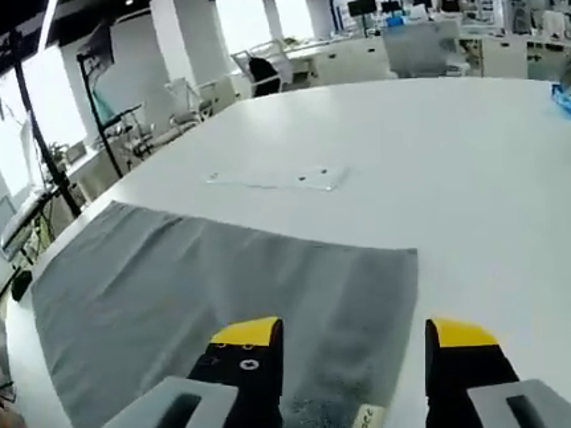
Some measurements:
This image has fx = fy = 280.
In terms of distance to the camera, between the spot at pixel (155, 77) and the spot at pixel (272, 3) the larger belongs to the spot at pixel (272, 3).
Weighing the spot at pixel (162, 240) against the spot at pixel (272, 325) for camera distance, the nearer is the spot at pixel (272, 325).
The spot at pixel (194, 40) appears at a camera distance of 365 cm.
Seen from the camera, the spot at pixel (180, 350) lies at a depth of 22 cm.
